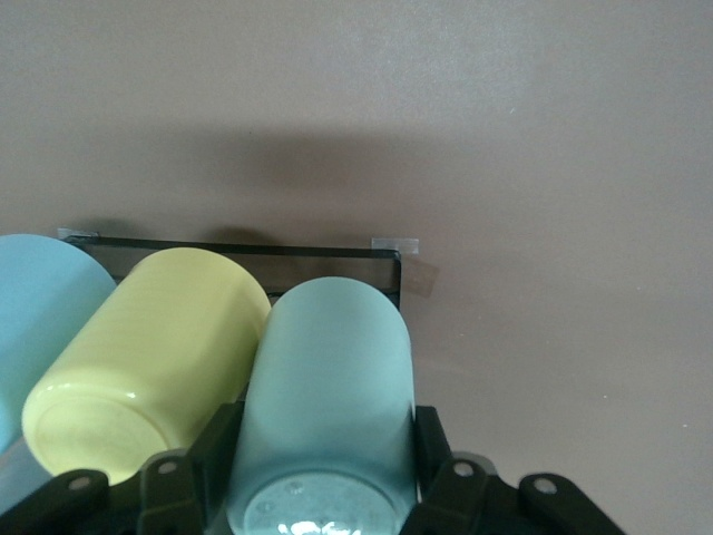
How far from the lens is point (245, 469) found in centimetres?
12.1

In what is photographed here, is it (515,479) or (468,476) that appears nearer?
(468,476)

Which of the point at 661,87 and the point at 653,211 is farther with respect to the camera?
the point at 653,211

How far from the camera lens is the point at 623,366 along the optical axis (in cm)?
30.7

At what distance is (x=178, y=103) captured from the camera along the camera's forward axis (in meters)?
0.253

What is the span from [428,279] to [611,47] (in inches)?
6.55

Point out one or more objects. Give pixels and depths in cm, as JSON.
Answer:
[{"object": "mint cup", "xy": [329, 414], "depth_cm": 12.7}]

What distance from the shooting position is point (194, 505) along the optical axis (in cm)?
9.4

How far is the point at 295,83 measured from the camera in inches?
9.69

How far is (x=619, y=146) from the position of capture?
252mm

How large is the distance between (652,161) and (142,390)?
28.9cm

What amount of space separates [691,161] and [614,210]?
0.161 ft

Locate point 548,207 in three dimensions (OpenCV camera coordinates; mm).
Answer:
(118, -38, 267)

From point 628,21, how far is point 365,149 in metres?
0.156

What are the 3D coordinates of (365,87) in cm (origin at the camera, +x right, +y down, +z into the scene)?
(0.4, -10.4, 24.6)

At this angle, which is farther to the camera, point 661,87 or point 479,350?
point 479,350

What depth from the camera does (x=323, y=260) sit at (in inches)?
11.16

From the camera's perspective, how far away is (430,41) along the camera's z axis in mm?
236
